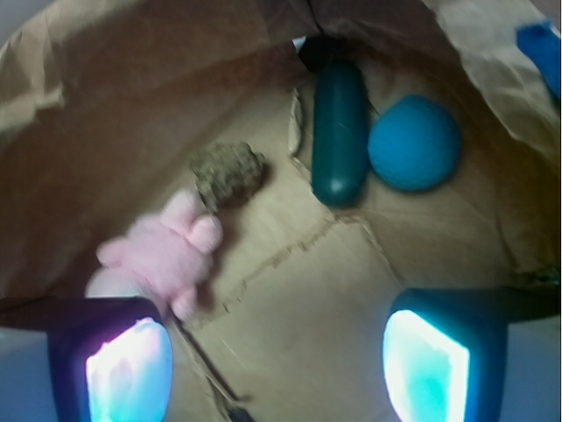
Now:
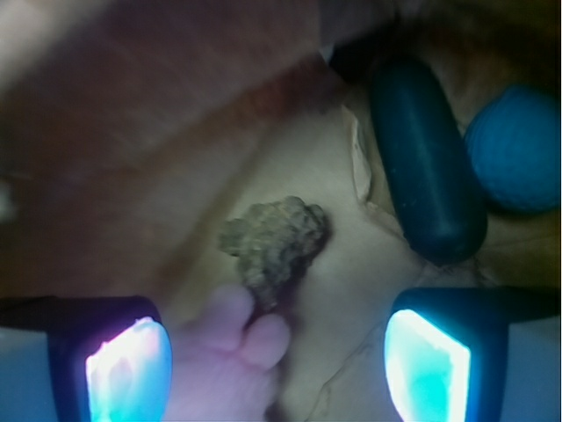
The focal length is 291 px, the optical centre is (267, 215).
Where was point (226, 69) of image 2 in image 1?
[210, 47]
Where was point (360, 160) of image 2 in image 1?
[295, 127]
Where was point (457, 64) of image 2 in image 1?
[387, 74]
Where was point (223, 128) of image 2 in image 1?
[211, 86]
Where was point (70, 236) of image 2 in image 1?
[89, 136]
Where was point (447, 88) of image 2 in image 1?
[375, 90]
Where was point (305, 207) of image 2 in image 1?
[250, 152]
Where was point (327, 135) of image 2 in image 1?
[287, 108]
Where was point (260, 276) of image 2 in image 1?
[209, 188]
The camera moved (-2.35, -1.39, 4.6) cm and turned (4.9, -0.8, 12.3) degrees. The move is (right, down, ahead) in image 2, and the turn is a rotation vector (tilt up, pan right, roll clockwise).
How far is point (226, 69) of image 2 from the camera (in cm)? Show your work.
Same point in image 1: (210, 47)
Lens distortion: small
Without the rotation = (210, 47) rotated by (-4.9, 0.8, -12.3) degrees = (186, 94)
Shift in x = 186 - 226 = -40 px
Pixels from centre = 186 - 267 = -81 px
Depth = (focal length · move right - pixels from centre · move ahead) / shift = (291 · (-2.35) - (-81) · 4.6) / (-40) = (-683.85 - (-372.6)) / (-40) = -311.25 / (-40) = 7.8 cm
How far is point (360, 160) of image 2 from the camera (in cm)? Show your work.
Same point in image 1: (295, 127)
Lens distortion: small
Without the rotation = (295, 127) rotated by (-4.9, 0.8, -12.3) degrees = (282, 149)
Shift in x = 282 - 360 = -78 px
Pixels from centre = 282 - 267 = 15 px
Depth = (focal length · move right - pixels from centre · move ahead) / shift = (291 · (-2.35) - 15 · 4.6) / (-78) = (-683.85 - 69) / (-78) = -752.85 / (-78) = 9.7 cm
